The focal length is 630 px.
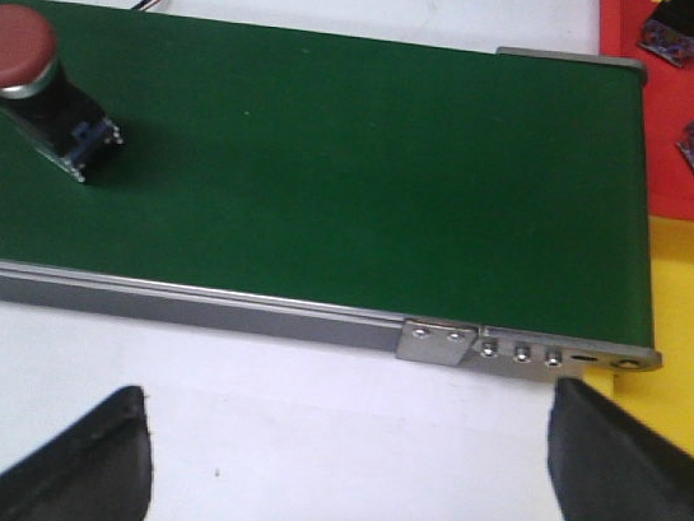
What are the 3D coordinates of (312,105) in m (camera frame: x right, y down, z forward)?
(-0.017, -0.079, 0.318)

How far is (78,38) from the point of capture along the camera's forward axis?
0.33 m

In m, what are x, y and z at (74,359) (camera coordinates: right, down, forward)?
(-0.147, 0.053, 0.340)

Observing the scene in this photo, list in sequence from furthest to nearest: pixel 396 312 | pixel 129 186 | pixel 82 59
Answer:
pixel 82 59 → pixel 129 186 → pixel 396 312

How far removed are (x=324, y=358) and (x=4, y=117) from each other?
0.20m

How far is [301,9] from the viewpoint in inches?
16.88

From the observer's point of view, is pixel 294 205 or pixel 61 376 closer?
pixel 294 205

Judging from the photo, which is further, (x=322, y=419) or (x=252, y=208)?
(x=322, y=419)

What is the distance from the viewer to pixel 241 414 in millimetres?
330

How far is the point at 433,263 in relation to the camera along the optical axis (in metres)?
0.29

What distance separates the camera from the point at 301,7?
1.410 ft

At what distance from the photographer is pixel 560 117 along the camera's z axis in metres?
0.32

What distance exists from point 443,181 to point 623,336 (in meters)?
0.11

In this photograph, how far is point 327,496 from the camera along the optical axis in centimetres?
31.6

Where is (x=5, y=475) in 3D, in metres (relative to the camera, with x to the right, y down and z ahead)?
(-0.045, 0.028, 0.083)

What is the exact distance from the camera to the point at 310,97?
0.32m

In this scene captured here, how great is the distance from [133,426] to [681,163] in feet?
1.23

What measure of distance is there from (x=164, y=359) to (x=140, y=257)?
7.7 cm

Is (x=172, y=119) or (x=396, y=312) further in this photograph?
(x=172, y=119)

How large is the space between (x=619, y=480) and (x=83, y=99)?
254mm

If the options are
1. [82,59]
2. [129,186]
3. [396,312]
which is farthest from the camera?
[82,59]

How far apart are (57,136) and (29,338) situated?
13.3 cm

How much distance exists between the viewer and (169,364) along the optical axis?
13.37 inches
